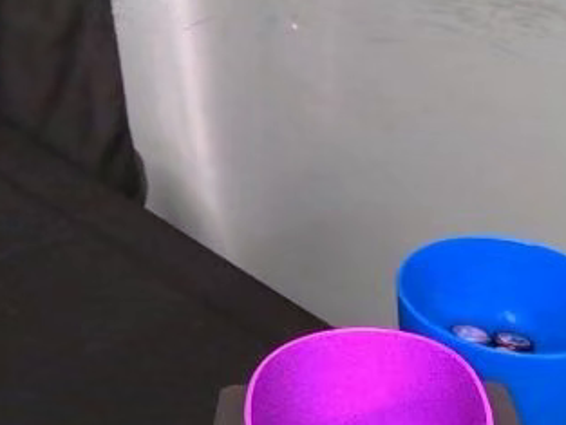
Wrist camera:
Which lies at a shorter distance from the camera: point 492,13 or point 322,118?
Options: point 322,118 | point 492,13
point 492,13
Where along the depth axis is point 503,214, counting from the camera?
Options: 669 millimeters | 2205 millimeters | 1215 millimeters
669 millimeters
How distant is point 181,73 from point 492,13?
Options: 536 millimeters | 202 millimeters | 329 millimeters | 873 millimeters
536 millimeters
